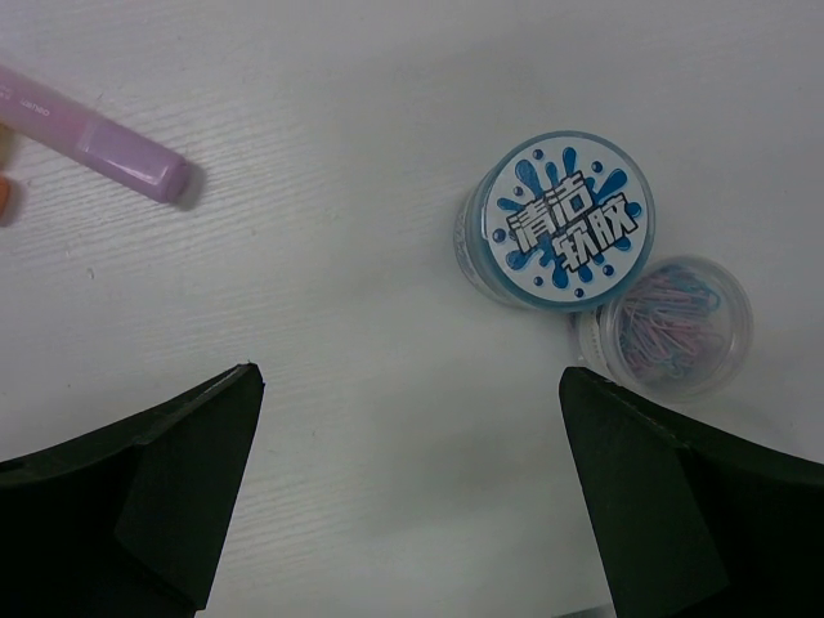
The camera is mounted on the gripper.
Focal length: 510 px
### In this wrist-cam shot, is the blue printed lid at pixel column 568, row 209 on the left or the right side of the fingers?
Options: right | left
right

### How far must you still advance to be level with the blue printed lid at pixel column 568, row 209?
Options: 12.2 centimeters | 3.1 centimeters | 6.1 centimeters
6.1 centimeters

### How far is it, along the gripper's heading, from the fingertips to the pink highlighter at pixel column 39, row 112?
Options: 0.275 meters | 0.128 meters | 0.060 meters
0.128 meters

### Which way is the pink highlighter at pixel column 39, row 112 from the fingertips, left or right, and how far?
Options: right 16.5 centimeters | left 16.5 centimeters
left 16.5 centimeters

